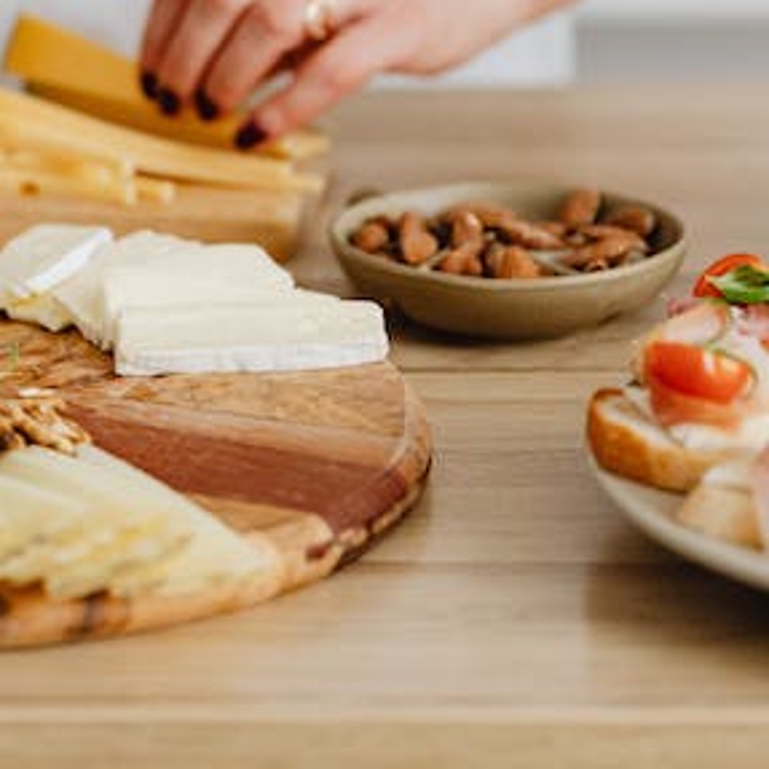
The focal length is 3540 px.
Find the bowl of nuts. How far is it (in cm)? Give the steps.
Pixel: (507, 255)
Edge pixels: (336, 253), (681, 258)
Size in pixels = √((681 - 336)² + (258 - 253)²) = 345 px
True size ≈ 12.6 cm
Depth = focal length × true size / size in pixels = 3540 × 12.6 / 345 = 129.3 cm
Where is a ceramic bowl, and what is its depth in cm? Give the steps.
Pixel: (505, 293)
Edge pixels: (336, 255), (671, 277)
Size in pixels = √((671 - 336)² + (277 - 255)²) = 336 px
True size ≈ 11.9 cm
Depth = focal length × true size / size in pixels = 3540 × 11.9 / 336 = 125.4 cm
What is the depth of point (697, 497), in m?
1.036
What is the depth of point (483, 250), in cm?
129.1
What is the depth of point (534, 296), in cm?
124.7
